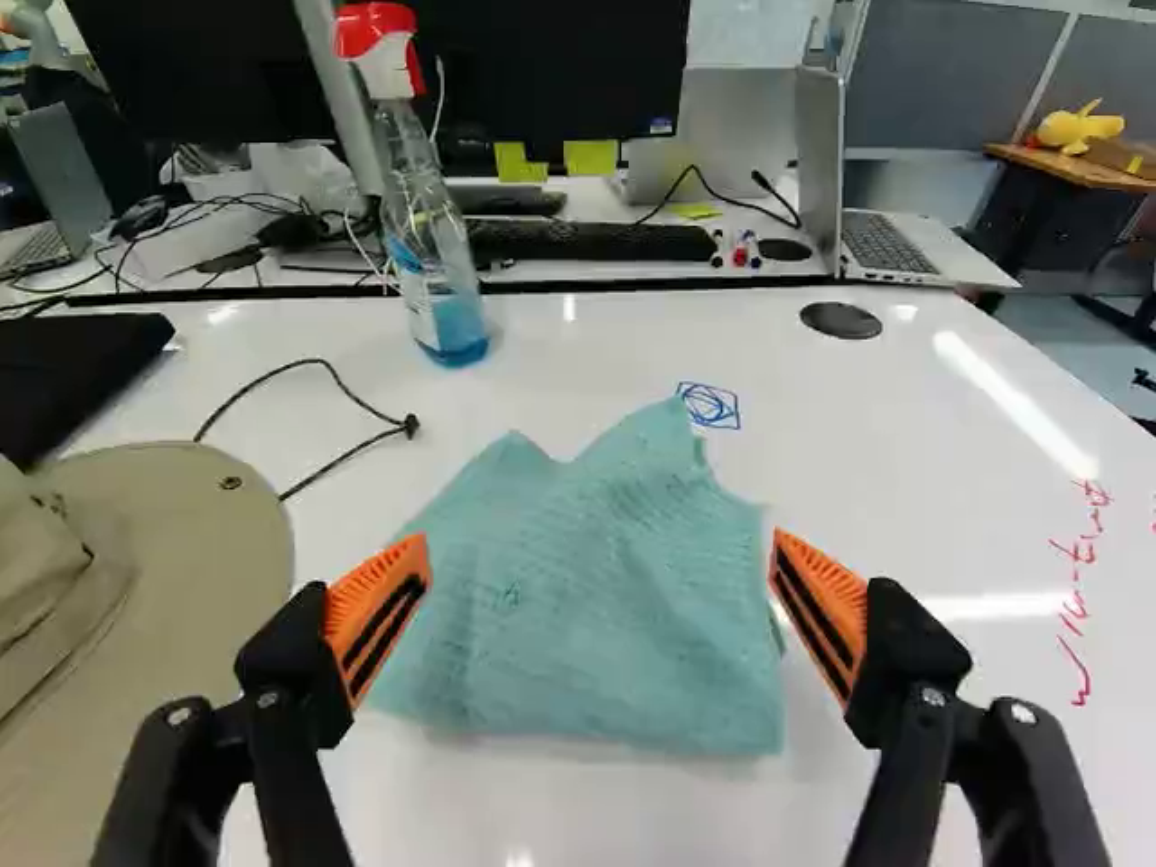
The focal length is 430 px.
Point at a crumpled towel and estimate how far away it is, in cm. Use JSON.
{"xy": [587, 605], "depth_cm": 22.0}
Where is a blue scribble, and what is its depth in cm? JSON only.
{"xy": [708, 407], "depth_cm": 38.8}
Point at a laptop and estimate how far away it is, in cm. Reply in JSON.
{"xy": [885, 224], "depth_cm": 71.4}
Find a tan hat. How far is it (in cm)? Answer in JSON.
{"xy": [165, 598], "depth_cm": 22.2}
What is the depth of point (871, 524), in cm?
29.2
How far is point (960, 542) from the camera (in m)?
0.281
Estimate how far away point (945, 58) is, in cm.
166.9
